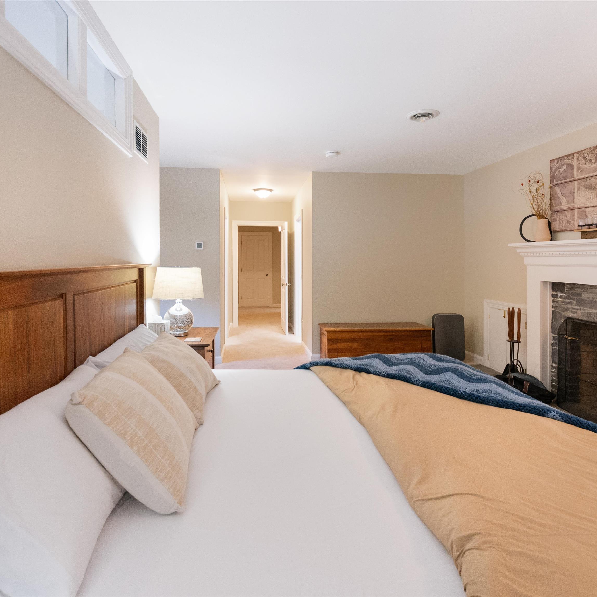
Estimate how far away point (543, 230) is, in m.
3.520
